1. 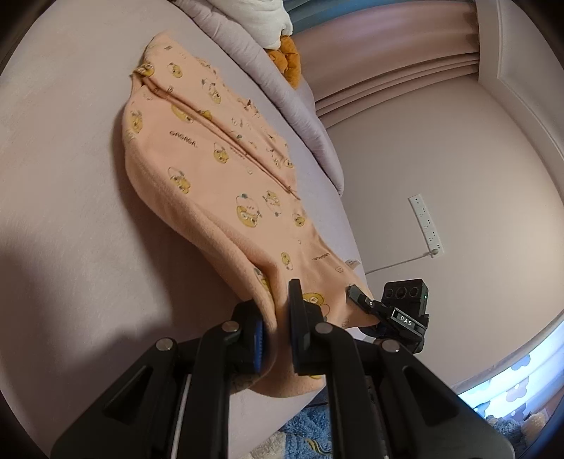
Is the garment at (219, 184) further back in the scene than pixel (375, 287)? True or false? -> False
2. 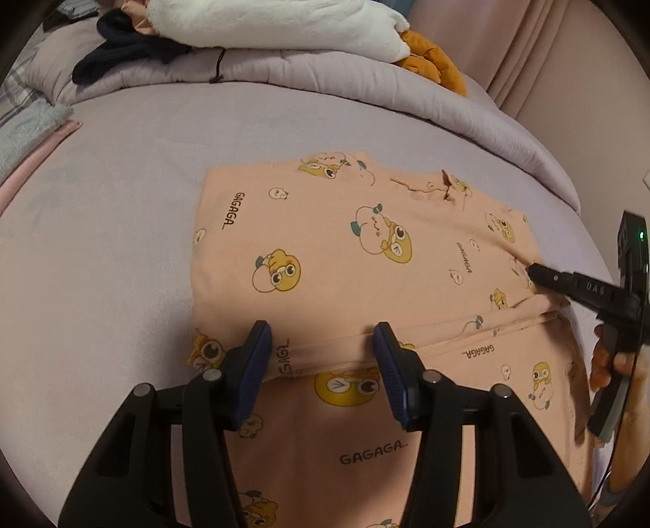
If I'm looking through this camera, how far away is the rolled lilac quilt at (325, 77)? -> 31.5 cm
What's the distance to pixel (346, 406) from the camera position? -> 10.3 cm
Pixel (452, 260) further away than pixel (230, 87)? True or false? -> False
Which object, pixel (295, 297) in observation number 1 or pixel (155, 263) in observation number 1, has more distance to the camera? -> Pixel (155, 263) in observation number 1
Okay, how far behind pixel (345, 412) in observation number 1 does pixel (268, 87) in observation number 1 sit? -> 49.4 cm
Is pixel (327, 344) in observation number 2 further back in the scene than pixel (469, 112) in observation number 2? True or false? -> False
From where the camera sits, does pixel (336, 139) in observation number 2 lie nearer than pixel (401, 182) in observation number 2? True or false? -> False
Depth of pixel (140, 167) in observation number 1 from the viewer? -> 10.6 cm
